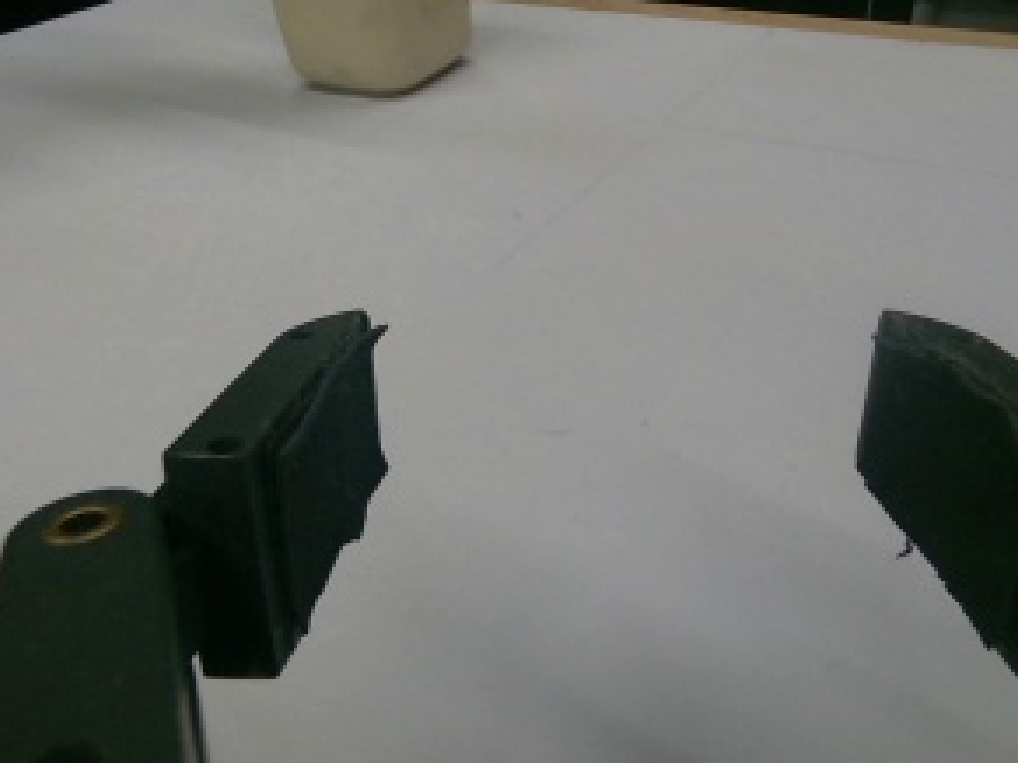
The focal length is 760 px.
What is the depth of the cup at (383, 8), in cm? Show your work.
True size ≈ 9.7 cm
Edge pixels: (274, 8), (470, 8)
Size in the image = 470 - 274 = 196 px
Depth = focal length * true size / size in the image = 760 * 9.7 / 196 = 37.6 cm
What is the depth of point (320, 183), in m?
0.31
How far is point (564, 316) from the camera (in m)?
0.23
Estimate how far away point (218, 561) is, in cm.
6.9
